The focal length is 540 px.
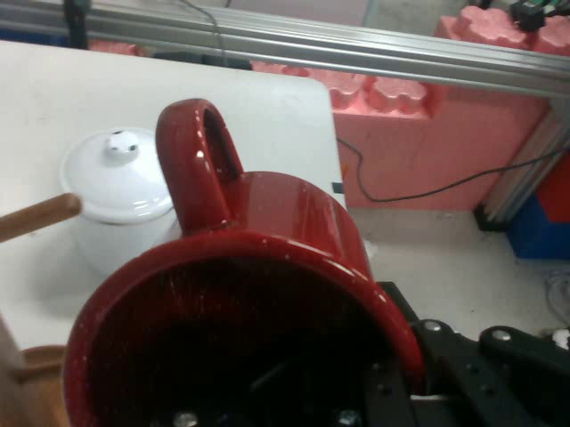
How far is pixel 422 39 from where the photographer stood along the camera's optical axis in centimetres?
105.2

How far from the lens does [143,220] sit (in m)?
0.448

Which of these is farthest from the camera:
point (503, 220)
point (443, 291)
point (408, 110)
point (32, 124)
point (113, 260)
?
point (503, 220)

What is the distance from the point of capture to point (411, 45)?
1031 mm

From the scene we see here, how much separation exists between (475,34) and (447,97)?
137 millimetres

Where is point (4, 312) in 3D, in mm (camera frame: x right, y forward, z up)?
(-253, 491, -90)

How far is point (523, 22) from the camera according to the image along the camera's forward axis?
1115 mm

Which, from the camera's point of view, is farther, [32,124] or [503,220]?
[503,220]

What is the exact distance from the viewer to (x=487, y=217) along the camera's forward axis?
4.898ft

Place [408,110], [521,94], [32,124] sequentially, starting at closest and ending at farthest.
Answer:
[32,124]
[521,94]
[408,110]

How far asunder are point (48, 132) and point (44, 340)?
0.264 m

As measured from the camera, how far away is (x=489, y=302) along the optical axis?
4.458 ft

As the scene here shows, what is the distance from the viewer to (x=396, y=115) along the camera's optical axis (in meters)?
1.205

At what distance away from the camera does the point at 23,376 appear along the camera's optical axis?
1.005 ft

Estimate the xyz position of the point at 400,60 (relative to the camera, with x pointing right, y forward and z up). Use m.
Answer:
(0.216, 1.019, 0.288)

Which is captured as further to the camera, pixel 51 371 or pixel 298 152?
pixel 298 152

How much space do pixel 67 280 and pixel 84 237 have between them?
0.062 metres

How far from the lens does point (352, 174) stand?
4.405ft

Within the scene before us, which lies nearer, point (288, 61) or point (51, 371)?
point (51, 371)

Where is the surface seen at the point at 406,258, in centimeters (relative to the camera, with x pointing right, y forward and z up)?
(31.3, 139.6, -11.8)

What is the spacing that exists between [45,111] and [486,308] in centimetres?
110.6

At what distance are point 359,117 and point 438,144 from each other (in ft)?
0.750

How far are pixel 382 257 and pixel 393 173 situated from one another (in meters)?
0.219
